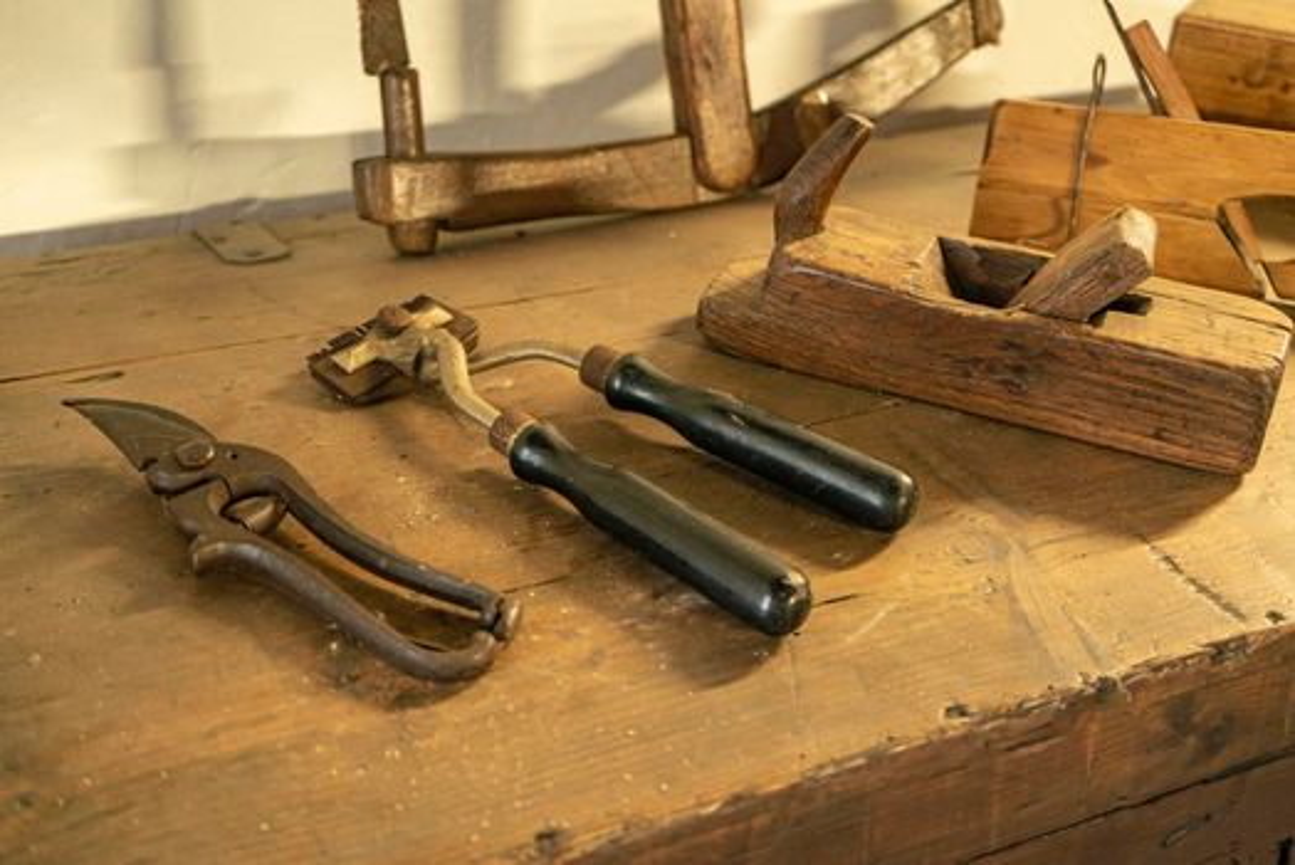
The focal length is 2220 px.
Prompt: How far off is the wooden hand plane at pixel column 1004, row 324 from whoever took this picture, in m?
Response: It's about 0.881 meters away.

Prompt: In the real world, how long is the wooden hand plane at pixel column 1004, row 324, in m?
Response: About 0.225 meters, I think.

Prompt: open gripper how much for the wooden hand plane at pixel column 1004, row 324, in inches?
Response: Maybe 2.7 inches.

